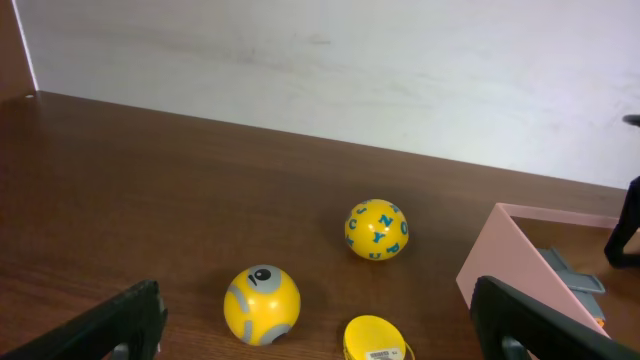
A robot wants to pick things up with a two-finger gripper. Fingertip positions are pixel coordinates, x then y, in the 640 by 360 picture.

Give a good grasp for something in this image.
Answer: [[339, 215], [414, 251]]

